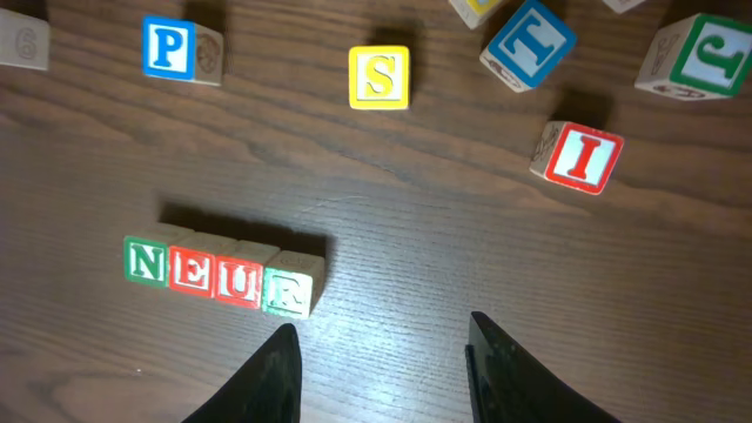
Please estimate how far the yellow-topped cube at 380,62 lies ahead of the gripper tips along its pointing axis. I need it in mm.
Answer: 130
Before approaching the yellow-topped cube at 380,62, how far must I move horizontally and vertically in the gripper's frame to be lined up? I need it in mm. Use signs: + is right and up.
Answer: (+3, +59)
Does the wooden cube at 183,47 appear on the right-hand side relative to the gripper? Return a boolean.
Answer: False
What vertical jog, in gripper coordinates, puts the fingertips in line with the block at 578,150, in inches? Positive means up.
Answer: +0.8
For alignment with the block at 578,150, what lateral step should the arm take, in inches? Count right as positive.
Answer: +3.9
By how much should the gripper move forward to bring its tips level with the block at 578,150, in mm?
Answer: 109
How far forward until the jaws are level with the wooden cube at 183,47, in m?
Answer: 0.145
